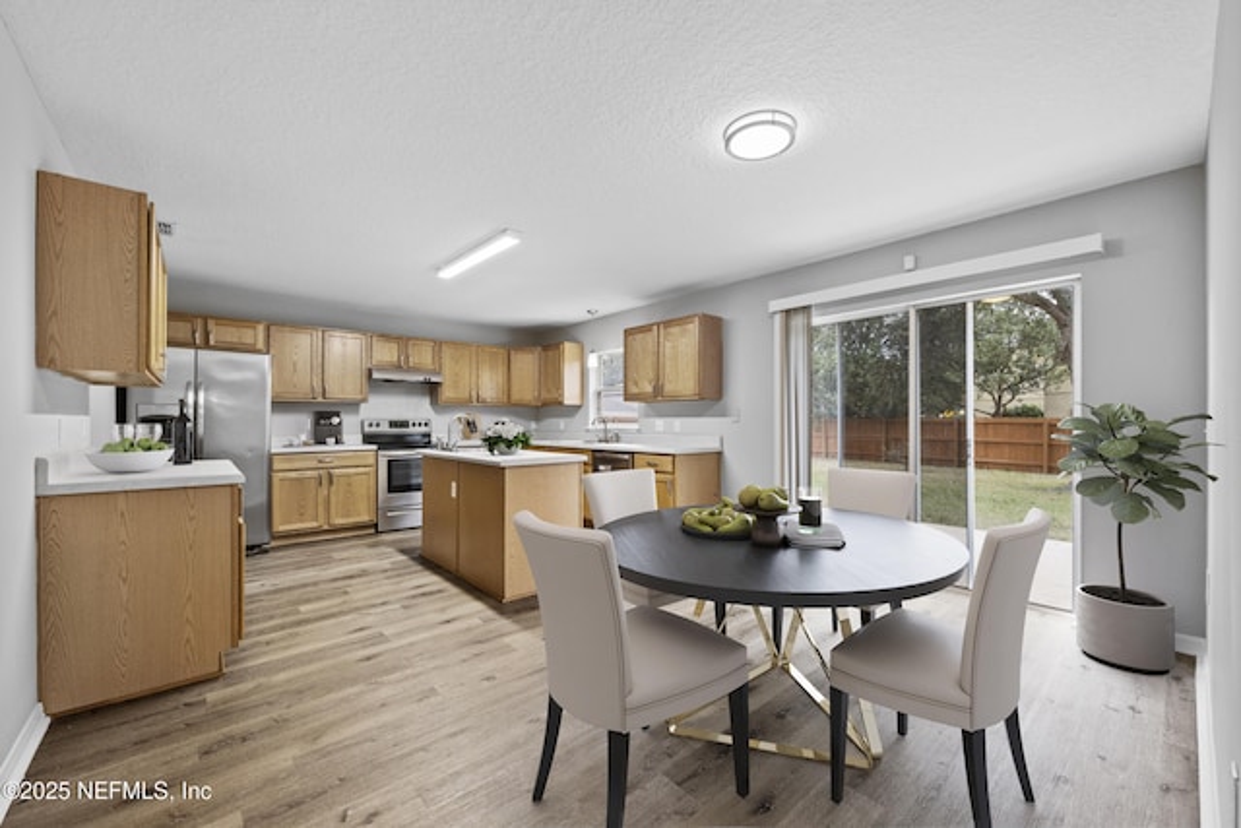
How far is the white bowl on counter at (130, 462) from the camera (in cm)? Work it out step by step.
Edges: (88, 458), (172, 455)
Physical size ≈ 36.1 cm
Size in the image = sqrt((172 - 88)^2 + (458 - 455)^2) = 84 px
Focal length ≈ 530 px
Distance = focal length * physical size / size in the image = 530 * 36.1 / 84 = 227.8 cm
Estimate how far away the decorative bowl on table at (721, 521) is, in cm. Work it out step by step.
Edges: (680, 521), (753, 521)
Physical size ≈ 27.1 cm
Size in the image = 753 - 680 = 73 px
Distance = focal length * physical size / size in the image = 530 * 27.1 / 73 = 196.8 cm
